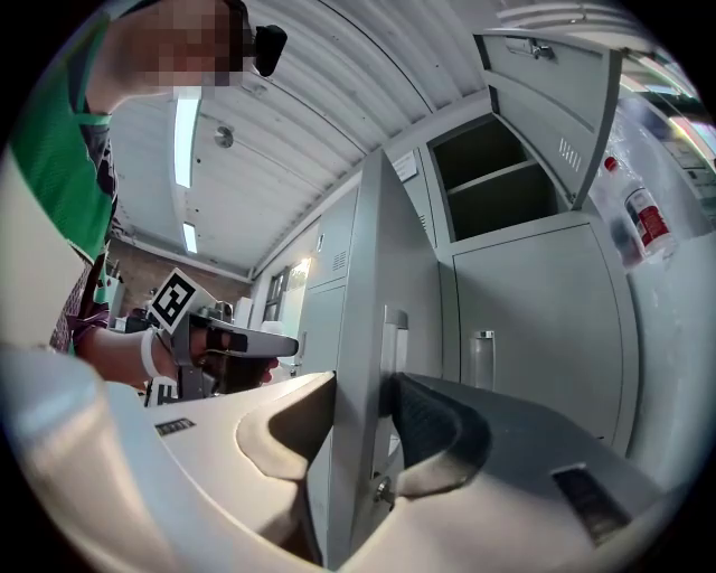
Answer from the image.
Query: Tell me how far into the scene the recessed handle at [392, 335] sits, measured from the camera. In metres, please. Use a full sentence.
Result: From the lens, the recessed handle at [392, 335] is about 0.103 metres away.
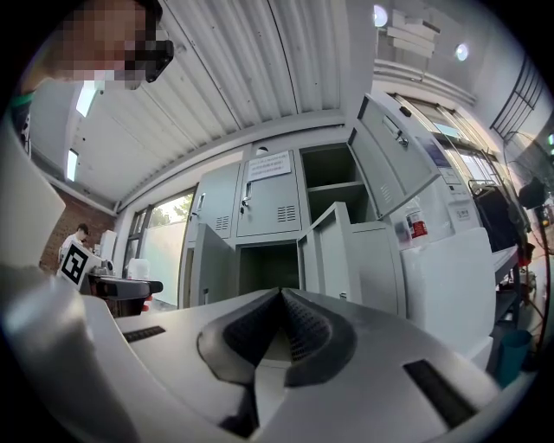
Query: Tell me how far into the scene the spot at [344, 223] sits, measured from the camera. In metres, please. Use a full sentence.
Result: From the lens, the spot at [344, 223] is about 0.196 metres away.
